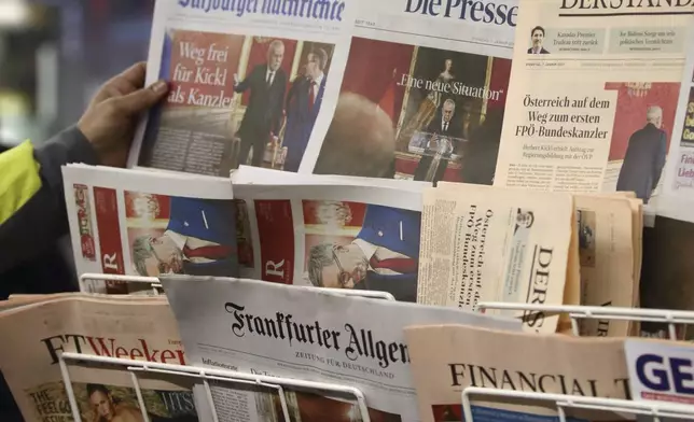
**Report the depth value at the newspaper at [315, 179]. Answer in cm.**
169.3 cm

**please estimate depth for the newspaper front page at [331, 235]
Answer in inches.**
65.8 in

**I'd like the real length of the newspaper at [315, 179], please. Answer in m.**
0.305 m

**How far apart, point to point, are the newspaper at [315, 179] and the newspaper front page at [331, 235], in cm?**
9.2 cm

